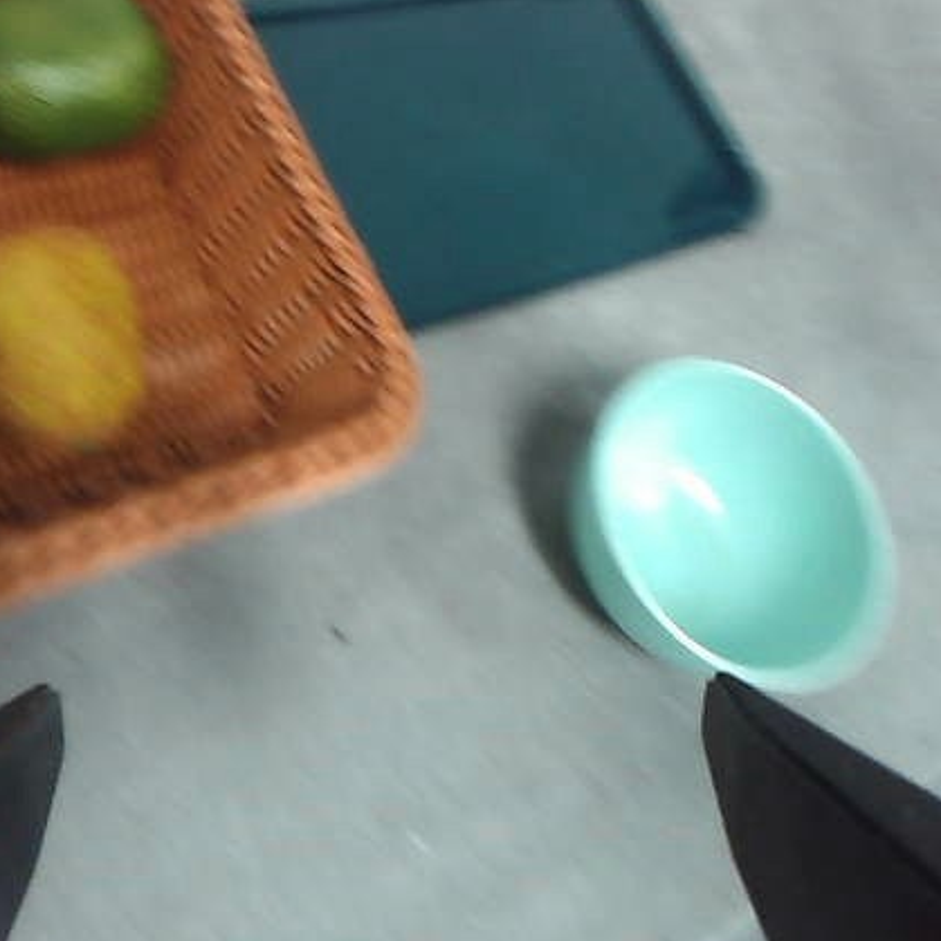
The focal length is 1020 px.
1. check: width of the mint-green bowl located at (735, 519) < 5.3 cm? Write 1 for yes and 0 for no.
0
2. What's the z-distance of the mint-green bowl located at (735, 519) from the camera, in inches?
17.1 in
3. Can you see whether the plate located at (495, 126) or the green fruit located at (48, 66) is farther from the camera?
the plate
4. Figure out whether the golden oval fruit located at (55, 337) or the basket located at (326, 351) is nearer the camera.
the golden oval fruit
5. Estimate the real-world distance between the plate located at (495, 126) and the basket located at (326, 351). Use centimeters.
18.1 cm
